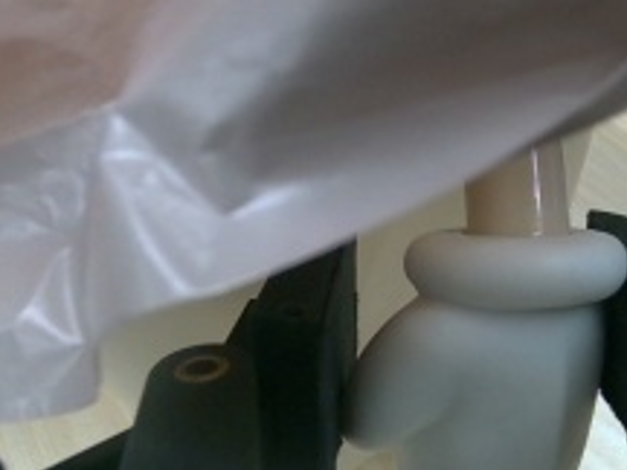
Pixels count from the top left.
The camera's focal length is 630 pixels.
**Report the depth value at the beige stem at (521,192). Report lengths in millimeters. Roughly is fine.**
86 millimeters.

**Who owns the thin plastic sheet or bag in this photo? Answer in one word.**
Unknown

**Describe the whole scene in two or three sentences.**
A thin, wrinkled, translucent plastic sheet or bag hangs across the upper part of the view. Below it are black gripper parts and a smooth, pale, rounded object with a thick rim and a stem rising from it. A light surface with a faint wood-like grain shows in the background.

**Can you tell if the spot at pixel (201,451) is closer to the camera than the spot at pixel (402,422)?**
Yes.

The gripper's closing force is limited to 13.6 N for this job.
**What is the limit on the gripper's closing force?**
13.6 N

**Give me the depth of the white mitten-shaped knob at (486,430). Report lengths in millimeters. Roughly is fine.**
83 millimeters.

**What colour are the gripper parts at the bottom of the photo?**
The gripper parts are black.

